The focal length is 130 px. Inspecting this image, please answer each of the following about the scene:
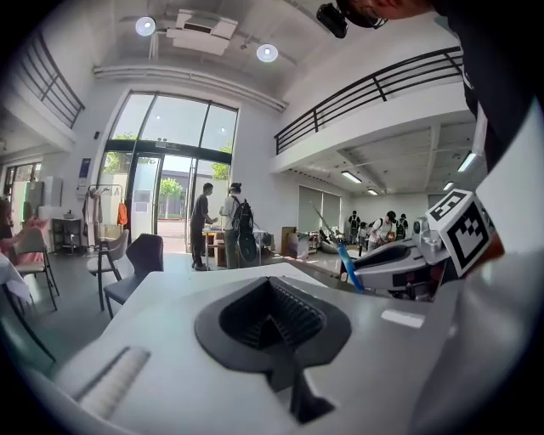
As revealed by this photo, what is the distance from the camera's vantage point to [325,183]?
5.314m

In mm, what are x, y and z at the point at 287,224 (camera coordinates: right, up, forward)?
(633, -321, 4282)

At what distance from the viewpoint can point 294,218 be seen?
4.445m

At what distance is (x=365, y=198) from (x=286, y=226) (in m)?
4.021

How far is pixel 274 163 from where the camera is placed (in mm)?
3656

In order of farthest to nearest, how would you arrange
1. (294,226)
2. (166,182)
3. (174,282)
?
(294,226) → (166,182) → (174,282)

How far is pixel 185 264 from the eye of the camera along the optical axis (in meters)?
2.201

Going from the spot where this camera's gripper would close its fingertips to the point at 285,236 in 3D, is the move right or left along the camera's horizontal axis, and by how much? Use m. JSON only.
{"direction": "right", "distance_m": 0.530}

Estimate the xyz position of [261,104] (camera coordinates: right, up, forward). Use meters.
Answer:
(-0.252, 3.735, 3.503)

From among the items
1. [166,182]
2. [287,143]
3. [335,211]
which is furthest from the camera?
[335,211]

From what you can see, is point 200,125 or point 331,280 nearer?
point 331,280

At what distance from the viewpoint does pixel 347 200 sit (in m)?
6.021

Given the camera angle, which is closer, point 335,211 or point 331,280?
point 331,280

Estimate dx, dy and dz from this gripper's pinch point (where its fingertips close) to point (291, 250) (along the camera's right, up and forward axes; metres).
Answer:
(0.696, -1.060, 3.849)

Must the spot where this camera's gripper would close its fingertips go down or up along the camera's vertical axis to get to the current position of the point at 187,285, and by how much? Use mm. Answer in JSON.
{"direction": "down", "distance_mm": 227}

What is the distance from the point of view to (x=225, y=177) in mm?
3423

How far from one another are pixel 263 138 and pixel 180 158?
8.239 feet

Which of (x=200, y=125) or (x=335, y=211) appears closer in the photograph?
(x=200, y=125)

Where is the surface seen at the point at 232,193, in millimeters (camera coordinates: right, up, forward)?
(-585, 353, 2000)

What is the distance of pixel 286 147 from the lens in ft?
11.856

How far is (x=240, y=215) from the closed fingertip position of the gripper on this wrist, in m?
1.803

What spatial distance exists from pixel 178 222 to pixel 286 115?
14.999 ft

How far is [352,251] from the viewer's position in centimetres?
201.8

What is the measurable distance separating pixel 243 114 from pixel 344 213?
6.271 metres

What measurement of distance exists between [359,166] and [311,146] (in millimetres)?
1730

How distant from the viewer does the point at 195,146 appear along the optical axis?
9.492 feet

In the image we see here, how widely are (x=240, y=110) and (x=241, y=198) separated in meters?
3.293
